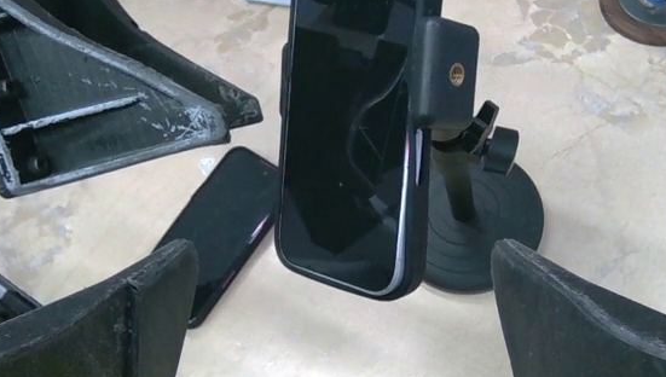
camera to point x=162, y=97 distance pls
Approximately 20.1 centimetres.
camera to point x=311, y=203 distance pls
Approximately 21.9 centimetres.
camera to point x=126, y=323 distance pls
Approximately 10.3 centimetres.
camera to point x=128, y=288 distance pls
Approximately 10.6 centimetres.
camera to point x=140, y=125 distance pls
Approximately 20.4 centimetres.
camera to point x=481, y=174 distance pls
Approximately 39.1 centimetres.
